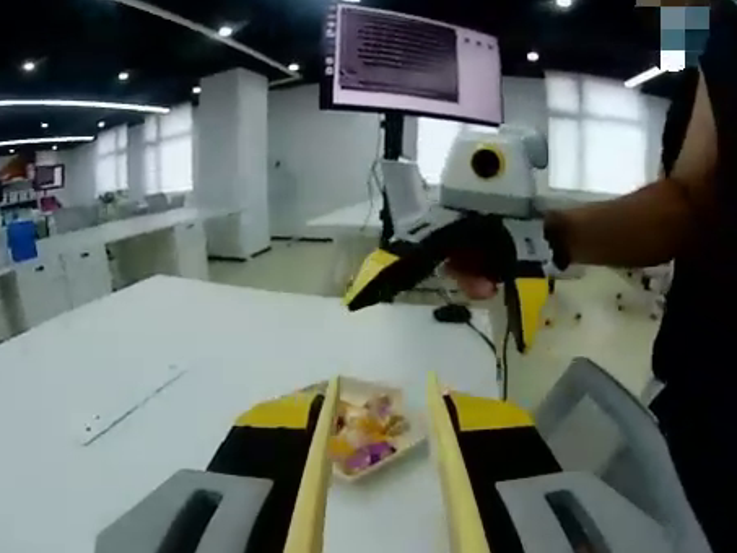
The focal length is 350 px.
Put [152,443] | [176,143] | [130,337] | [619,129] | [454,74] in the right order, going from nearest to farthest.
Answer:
[152,443] → [130,337] → [454,74] → [619,129] → [176,143]

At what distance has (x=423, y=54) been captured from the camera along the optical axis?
0.859 metres

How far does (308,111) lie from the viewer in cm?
465.2

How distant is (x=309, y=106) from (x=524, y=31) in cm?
321.0

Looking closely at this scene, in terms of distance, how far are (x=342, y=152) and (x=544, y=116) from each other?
9.752 feet

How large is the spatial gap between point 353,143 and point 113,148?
4948mm

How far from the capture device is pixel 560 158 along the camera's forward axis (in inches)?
160.32

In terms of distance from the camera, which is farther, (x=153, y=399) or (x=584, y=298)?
(x=584, y=298)

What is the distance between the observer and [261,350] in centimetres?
69.7

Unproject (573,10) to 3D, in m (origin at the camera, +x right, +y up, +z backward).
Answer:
(2.144, 2.728, -2.284)

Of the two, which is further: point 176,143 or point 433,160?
point 176,143

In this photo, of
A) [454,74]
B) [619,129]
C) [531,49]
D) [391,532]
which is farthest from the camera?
[619,129]

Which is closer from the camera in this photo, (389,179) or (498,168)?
(498,168)

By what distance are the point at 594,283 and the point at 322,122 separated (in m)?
4.172

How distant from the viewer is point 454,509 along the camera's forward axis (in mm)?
56

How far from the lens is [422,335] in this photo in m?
0.756

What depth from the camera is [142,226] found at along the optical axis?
8.527 feet

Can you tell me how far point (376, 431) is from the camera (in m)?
0.440

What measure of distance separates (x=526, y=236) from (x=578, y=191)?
16.187 feet

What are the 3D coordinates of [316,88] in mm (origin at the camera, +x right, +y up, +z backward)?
(-798, 2781, -4545)

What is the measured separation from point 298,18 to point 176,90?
2.877 m

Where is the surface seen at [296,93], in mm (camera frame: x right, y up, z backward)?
(-1112, 2756, -4621)

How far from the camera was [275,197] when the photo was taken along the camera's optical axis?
199.44 inches
